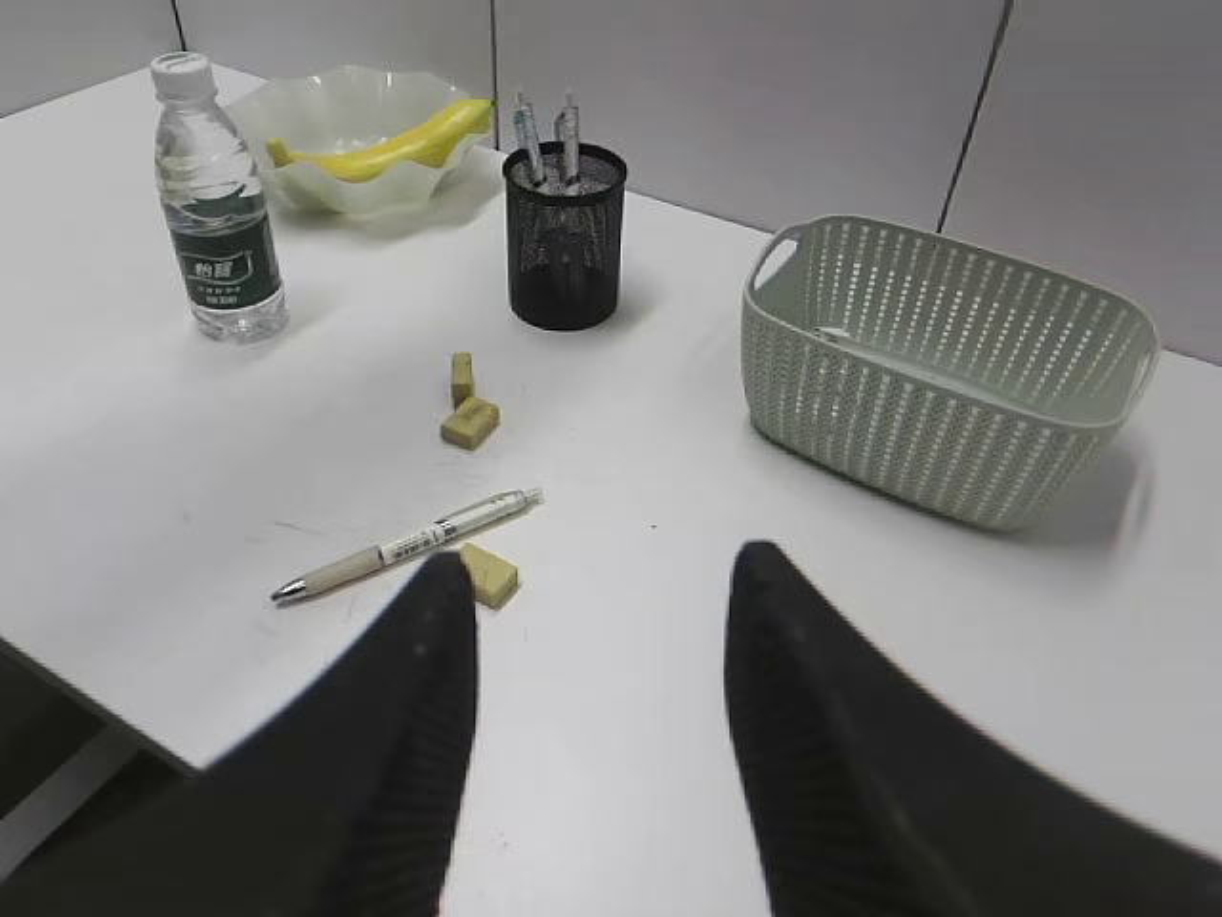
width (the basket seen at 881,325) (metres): 0.190
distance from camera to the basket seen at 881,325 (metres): 0.616
